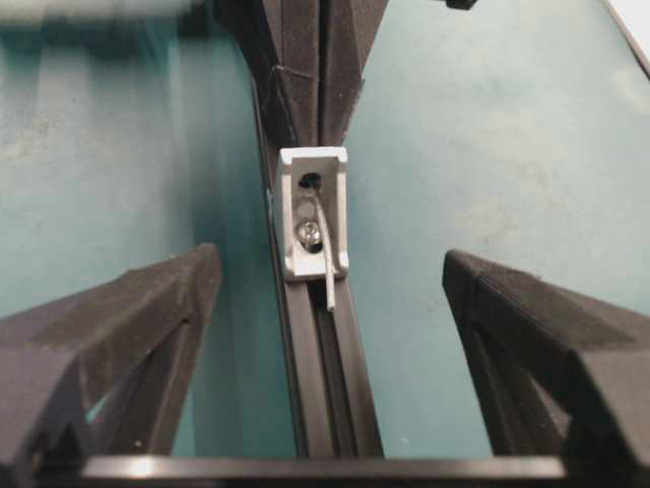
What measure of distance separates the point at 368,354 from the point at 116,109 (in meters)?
0.143

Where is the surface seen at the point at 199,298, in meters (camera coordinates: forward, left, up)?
(0.147, 0.026, -0.013)

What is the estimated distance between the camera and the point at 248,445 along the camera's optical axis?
7.55 inches

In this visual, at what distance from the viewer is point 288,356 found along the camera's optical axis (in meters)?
0.179

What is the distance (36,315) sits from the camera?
0.116 metres

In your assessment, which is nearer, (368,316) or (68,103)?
(368,316)

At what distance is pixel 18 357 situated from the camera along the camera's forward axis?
0.310 feet

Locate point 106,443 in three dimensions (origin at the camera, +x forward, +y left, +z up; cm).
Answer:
(11.8, 3.8, -3.7)

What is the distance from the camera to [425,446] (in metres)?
0.200

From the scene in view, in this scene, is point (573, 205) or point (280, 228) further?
point (573, 205)

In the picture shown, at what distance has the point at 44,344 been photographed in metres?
0.096

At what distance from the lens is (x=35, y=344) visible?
9.6 cm

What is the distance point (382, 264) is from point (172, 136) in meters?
0.099

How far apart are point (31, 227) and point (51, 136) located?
0.044m

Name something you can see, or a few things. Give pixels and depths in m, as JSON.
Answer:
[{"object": "black rail", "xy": [327, 408], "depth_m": 0.167}, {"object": "fitting", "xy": [313, 212], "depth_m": 0.195}]

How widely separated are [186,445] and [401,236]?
0.364 ft

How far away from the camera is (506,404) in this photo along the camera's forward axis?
0.129 meters

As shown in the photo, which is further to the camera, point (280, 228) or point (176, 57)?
point (176, 57)
